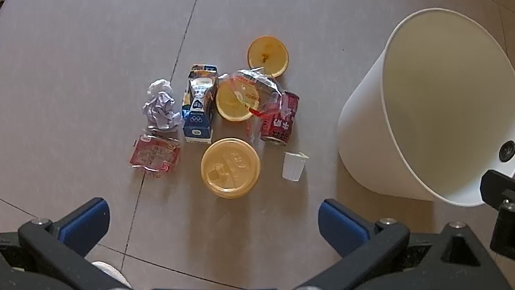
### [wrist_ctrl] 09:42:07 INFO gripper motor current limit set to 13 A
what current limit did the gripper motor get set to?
13 A

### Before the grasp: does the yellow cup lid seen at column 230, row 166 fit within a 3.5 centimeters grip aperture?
no

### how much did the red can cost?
can't tell from a photo

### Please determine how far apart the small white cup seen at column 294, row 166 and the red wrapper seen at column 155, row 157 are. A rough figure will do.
Estimated: 24 centimeters.

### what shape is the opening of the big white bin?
It's round, seen at an angle as an oval.

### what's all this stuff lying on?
a grey tiled floor

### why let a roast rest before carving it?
Resting helps the meat hold on to its juices when you cut it.

